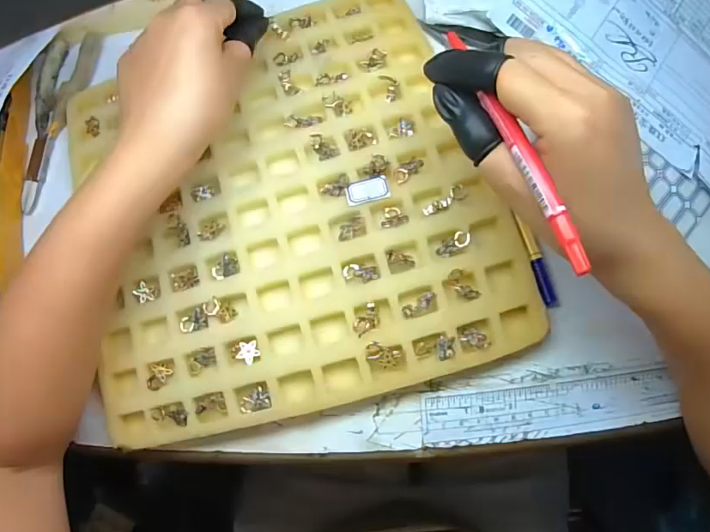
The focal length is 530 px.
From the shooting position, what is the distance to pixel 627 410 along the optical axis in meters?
0.27

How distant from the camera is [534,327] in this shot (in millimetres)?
279

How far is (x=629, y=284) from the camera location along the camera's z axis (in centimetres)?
21.6

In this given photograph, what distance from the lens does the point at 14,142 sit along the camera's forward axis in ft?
1.09

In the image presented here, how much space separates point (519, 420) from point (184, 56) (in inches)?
10.37

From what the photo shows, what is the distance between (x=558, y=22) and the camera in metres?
0.32

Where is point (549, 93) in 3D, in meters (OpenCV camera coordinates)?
(0.079, -0.067, 0.193)

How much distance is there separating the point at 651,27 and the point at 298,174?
27.7cm

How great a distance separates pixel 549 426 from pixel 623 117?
16.7 cm

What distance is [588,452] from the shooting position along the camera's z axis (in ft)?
2.30

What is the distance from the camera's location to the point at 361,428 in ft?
0.93

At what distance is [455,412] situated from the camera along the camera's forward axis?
28.1 cm

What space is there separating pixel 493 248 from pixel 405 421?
0.351 feet

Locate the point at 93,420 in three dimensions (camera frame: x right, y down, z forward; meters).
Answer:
(-0.156, 0.095, 0.282)

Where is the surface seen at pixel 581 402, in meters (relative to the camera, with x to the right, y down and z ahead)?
(0.132, 0.076, 0.276)

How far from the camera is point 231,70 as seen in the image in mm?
271
